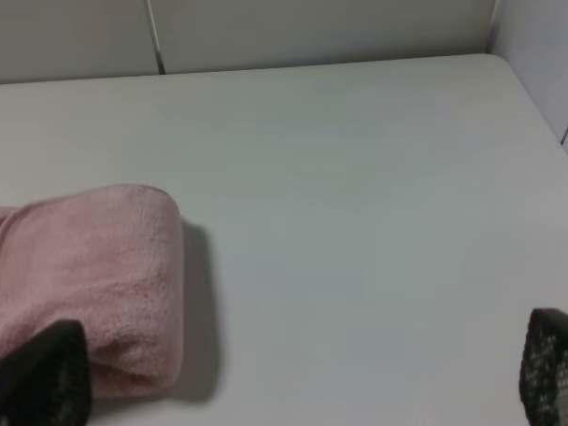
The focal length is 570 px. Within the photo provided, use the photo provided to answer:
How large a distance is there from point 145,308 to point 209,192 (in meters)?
0.177

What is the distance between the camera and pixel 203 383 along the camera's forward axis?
0.402m

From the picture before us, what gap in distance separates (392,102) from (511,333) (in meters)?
0.299

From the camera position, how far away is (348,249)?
1.586 feet

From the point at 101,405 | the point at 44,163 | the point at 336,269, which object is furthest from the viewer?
the point at 44,163

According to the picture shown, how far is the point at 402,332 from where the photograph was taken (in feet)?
1.407

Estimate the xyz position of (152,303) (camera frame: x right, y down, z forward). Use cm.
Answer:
(-8.8, 6.1, 38.4)

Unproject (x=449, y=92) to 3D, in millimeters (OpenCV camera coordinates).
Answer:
(187, -136, 643)

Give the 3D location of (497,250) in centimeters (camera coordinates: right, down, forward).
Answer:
(18.0, 3.2, 48.2)

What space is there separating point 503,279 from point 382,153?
6.89 inches

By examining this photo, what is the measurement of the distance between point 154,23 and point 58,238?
0.326 m

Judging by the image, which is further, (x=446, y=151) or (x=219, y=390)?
(x=446, y=151)

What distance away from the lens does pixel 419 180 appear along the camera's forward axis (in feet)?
1.776

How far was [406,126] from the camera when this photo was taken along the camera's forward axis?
60.0 centimetres

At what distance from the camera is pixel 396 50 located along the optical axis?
716 millimetres

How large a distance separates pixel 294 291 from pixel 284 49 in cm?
35.6

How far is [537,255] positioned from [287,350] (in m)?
0.227

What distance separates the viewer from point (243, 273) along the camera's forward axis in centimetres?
46.7

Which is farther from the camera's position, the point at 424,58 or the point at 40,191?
the point at 424,58

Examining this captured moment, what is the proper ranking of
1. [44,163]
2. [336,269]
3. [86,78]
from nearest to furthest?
[336,269] < [44,163] < [86,78]

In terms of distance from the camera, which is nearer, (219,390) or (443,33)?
(219,390)

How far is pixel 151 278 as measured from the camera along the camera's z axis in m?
0.394

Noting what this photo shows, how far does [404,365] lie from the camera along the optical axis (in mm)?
410
